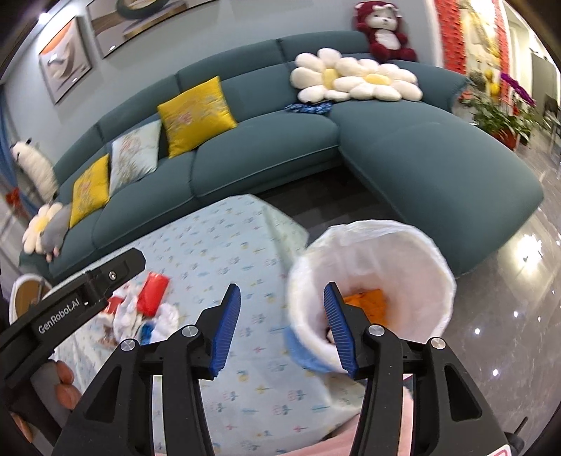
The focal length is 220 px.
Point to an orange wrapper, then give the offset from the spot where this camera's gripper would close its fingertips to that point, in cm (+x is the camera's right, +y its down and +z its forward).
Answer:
(366, 303), offset (19.0, 11.5, 32.1)

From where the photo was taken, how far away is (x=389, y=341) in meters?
0.070

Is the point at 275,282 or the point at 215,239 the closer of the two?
the point at 275,282

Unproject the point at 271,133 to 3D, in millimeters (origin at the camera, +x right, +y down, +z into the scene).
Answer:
(-46, -466, 913)

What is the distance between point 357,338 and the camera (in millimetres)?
78

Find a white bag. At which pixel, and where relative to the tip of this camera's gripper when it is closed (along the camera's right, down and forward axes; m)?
[372, 281], offset (0.198, 0.063, 0.316)

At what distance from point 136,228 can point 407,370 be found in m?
1.134

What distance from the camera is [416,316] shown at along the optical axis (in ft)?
1.121

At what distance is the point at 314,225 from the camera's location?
1.043 m

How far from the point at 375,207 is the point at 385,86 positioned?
2.325 ft

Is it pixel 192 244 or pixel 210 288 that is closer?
pixel 210 288

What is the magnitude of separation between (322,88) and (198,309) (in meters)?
1.344

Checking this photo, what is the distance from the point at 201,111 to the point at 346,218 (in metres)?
0.979

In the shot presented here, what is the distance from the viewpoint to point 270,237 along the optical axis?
0.452 m

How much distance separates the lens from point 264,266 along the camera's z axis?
396mm

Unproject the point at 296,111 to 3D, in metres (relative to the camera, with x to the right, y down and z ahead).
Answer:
(0.075, -0.662, 1.022)

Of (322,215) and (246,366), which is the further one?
(322,215)

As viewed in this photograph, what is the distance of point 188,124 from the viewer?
40.72 inches

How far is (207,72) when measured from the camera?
106.3 centimetres
